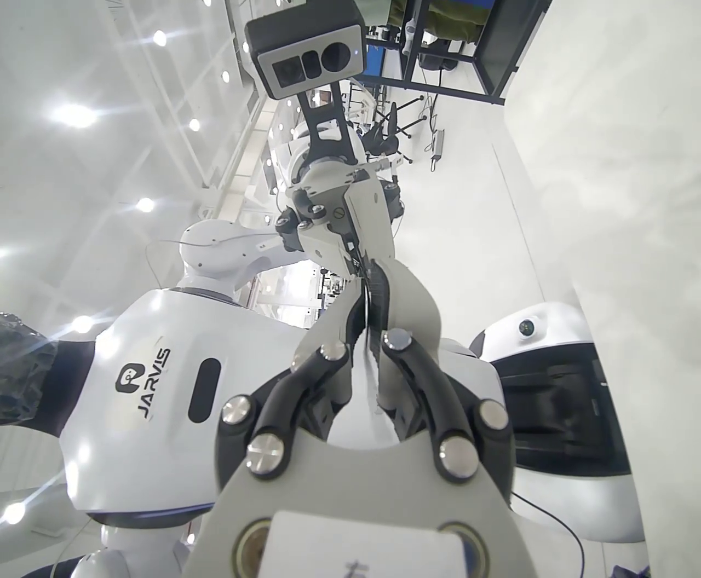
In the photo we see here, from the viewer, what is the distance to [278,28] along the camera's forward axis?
0.136 m

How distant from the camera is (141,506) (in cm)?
24.7

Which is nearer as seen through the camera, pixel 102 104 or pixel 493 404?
pixel 493 404

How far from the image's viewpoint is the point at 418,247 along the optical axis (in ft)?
9.562

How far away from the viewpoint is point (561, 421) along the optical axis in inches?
25.50

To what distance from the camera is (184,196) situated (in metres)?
4.120

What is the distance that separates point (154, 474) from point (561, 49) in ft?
2.269

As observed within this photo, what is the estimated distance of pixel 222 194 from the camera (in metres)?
4.778

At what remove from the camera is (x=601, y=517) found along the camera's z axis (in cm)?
45.7

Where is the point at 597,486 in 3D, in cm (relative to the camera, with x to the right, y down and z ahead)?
(47.2, 40.8, 47.9)

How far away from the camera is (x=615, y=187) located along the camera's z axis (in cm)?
24.0

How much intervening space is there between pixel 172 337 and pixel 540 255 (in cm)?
149.0

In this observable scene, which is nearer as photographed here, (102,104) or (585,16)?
(585,16)

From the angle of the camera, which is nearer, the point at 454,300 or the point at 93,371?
the point at 93,371

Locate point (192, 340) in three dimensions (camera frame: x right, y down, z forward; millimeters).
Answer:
(-203, 74, 313)

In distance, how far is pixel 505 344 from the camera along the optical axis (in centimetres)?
80.5

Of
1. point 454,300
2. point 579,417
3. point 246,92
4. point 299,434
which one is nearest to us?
point 299,434

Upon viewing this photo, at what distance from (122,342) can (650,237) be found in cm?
55.7

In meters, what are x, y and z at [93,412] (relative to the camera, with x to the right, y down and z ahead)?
(-0.299, 0.148, 0.266)

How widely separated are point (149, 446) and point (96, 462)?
6.9 centimetres

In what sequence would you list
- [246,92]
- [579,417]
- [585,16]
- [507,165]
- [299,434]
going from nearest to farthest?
[299,434], [585,16], [579,417], [507,165], [246,92]

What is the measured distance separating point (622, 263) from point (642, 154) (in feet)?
0.323

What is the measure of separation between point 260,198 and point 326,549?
19.318 ft
